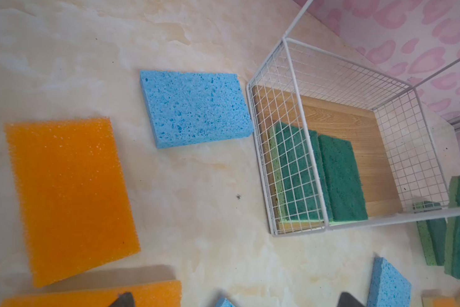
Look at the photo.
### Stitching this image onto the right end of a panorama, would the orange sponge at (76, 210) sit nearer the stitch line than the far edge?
yes

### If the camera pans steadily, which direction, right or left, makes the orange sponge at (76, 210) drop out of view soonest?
right

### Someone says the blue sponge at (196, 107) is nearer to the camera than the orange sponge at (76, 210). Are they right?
no

